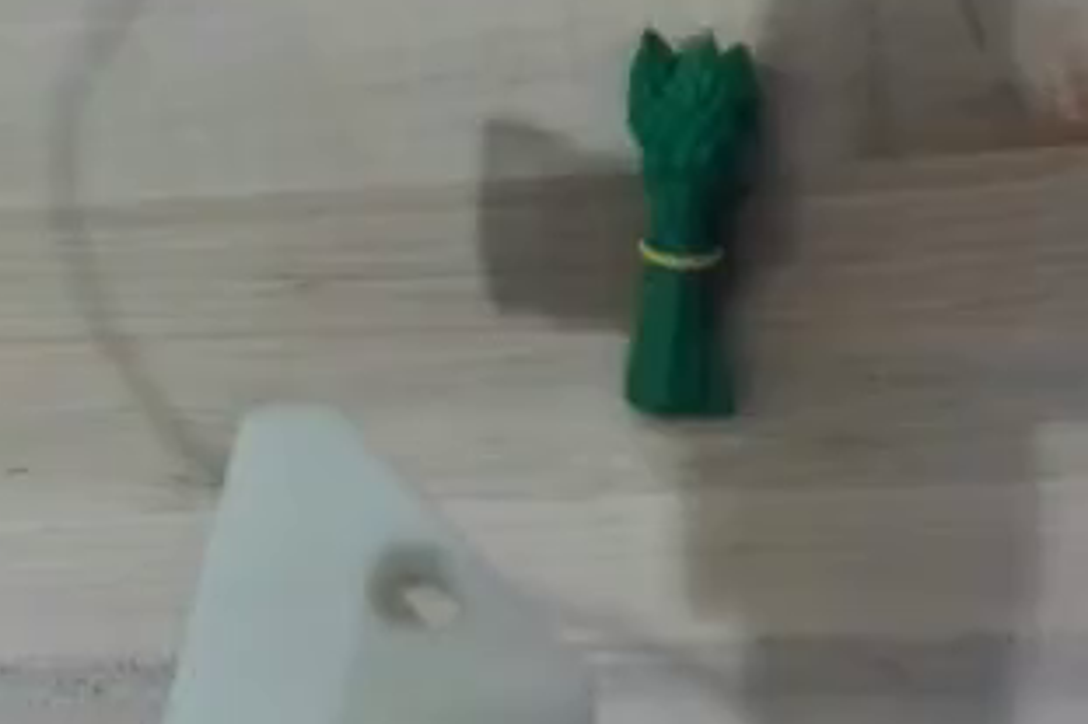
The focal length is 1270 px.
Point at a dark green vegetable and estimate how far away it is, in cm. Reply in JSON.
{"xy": [687, 225], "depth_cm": 32.6}
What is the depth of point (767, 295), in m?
0.35
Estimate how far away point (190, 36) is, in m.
0.35
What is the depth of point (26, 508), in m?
0.37
